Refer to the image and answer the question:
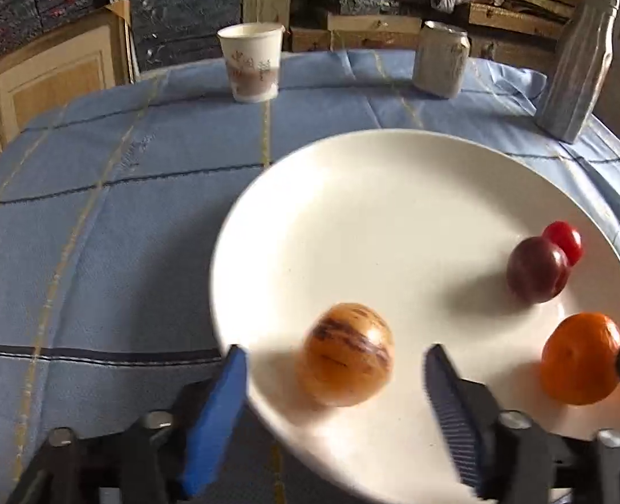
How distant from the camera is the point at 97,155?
0.310 metres

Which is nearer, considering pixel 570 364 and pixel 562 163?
pixel 570 364

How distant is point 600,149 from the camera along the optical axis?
13.03 inches

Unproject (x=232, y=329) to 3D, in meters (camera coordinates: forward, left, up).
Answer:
(0.144, 0.033, -0.033)

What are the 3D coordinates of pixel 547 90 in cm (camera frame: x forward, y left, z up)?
(32.5, -28.7, 20.4)

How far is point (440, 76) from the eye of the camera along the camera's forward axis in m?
0.362

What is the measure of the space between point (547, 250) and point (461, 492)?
0.133 metres

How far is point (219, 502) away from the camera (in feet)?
0.405

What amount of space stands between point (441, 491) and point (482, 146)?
0.786ft

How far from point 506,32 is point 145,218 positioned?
4.568ft

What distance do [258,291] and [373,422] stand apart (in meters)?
0.083

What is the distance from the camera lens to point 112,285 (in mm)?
202

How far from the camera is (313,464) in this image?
104 millimetres

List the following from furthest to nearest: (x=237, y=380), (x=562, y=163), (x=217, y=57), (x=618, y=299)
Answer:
(x=217, y=57), (x=562, y=163), (x=618, y=299), (x=237, y=380)

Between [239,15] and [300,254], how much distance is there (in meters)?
1.150

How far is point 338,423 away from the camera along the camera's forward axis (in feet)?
0.438

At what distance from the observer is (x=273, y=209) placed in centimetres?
20.4

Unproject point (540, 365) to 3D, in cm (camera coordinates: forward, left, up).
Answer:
(15.4, -12.5, -6.1)

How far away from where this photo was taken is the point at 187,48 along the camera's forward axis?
3.372 ft

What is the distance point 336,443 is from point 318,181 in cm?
16.1

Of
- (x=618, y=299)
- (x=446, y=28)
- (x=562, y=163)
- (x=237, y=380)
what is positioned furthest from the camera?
(x=446, y=28)

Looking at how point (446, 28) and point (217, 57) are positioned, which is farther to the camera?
point (217, 57)

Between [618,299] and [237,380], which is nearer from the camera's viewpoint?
[237,380]
